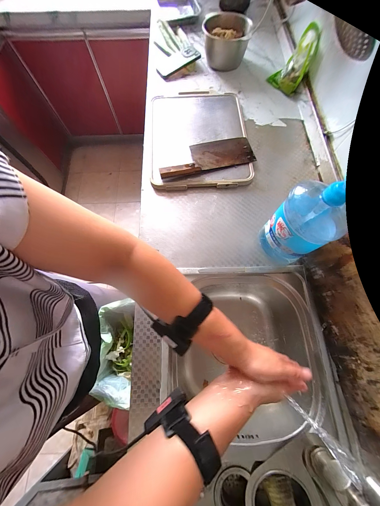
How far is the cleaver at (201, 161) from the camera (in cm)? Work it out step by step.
Edges: (159, 169), (252, 149)
True span ≈ 28.7 cm
Span in pixels = √((252 − 159)² + (169 − 149)²) = 95 px
Focal length ≈ 190 px
Depth = focal length × true span / span in pixels = 190 × 28.7 / 95 = 57.4 cm
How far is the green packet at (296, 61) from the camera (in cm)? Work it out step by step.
Edges: (319, 26), (273, 86)
True span ≈ 24.2 cm
Span in pixels = √((319 − 273)² + (86 − 26)²) = 76 px
Depth = focal length × true span / span in pixels = 190 × 24.2 / 76 = 60.5 cm
